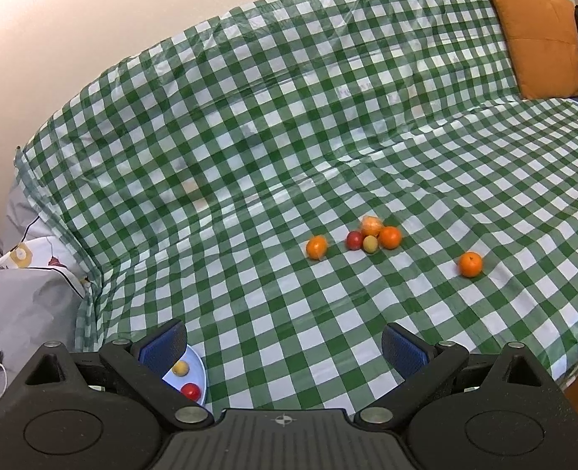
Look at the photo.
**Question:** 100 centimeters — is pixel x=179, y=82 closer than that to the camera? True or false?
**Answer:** true

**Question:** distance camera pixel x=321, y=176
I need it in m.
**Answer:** 0.682 meters

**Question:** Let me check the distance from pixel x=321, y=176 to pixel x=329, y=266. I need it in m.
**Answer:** 0.245 meters

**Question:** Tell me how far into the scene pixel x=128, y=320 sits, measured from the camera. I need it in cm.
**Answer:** 54.5 centimeters

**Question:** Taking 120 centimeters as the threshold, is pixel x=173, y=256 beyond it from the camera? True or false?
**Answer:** false

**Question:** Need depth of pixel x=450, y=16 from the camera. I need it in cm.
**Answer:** 63.2 centimeters

